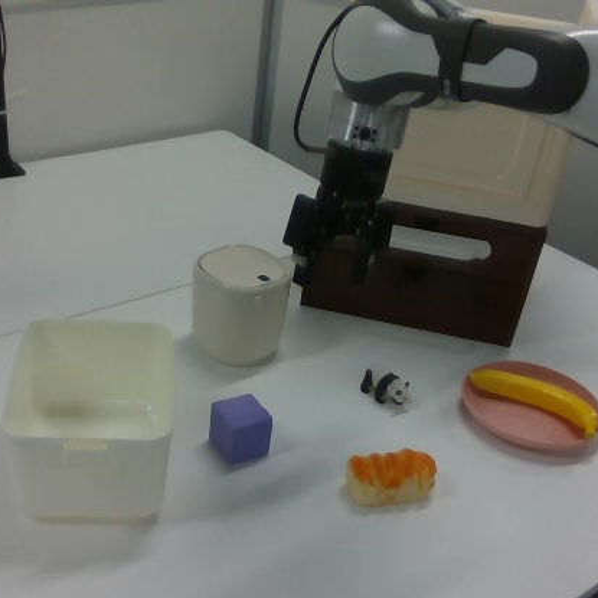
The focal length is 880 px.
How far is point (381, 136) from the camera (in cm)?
94.2
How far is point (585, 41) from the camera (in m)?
0.683
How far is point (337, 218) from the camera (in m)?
0.991
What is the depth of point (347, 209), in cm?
99.4
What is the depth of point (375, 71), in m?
0.797
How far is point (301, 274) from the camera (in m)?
1.007
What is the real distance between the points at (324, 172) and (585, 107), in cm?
34.5
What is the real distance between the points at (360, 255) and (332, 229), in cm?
8.6
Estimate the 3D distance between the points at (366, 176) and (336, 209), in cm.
5.1
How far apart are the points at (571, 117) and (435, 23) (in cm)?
14.5
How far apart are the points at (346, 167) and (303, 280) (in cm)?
13.6
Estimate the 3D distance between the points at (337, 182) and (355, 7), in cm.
20.7
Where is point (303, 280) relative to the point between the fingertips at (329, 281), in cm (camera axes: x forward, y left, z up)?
-3.8, 3.3, -0.1
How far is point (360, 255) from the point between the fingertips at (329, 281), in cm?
5.4
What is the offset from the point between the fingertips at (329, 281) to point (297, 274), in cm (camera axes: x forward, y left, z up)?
-4.1, 4.0, 0.5
